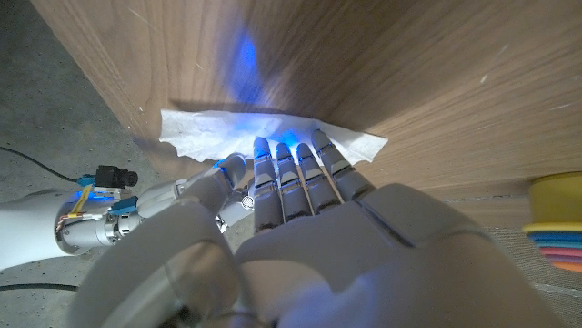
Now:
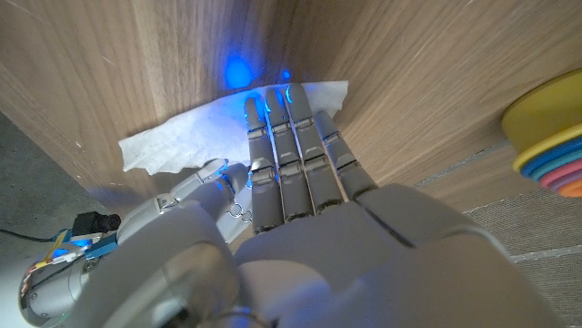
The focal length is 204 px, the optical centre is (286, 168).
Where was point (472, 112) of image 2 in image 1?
[506, 172]
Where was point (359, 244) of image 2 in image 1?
on the gripper
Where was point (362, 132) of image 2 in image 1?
[400, 161]
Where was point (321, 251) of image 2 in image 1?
on the gripper
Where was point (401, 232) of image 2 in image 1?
on the gripper
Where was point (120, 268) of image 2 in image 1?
on the gripper
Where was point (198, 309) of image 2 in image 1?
on the gripper
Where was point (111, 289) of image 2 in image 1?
on the gripper
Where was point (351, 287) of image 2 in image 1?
on the gripper
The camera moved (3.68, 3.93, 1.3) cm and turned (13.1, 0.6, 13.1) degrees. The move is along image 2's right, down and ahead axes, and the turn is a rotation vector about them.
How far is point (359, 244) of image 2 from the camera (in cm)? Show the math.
Match in image 1: it moves with the camera, so can't triangulate
Estimated depth: about 5.6 cm
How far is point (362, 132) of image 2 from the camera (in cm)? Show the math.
Match in image 1: (400, 161)
Lens distortion: small
With the camera's turn undone = (400, 161) rotated by (-13.1, -0.6, -13.1) degrees = (398, 182)
Parallax in y = 182 - 132 = 50 px
Pixels from centre = 182 - 168 = 14 px
Depth = (focal length * move down - pixels from centre * move ahead) / parallax = (204 * 3.93 - 14 * 1.3) / 50 = (801.72 - 18.2) / 50 = 783.52 / 50 = 15.7 cm
